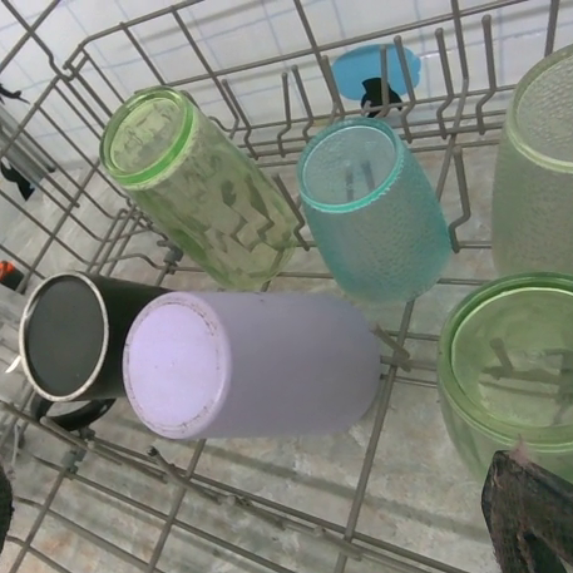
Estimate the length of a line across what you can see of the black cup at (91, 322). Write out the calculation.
Real size ~ 7.4 cm
Edge pixels: (77, 399), (100, 276)
Apparent size = sqrt((100 - 77)**2 + (399 - 276)**2) = 125 px
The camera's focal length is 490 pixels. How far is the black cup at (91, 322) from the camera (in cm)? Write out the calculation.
Distance = focal length * real size / apparent size = 490 * 7.4 / 125 = 29.0 cm
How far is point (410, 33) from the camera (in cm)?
41.8
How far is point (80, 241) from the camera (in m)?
0.604
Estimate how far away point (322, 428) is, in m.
0.250
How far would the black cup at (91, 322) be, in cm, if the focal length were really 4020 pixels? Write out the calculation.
Distance = focal length * real size / apparent size = 4020 * 7.4 / 125 = 238.0 cm
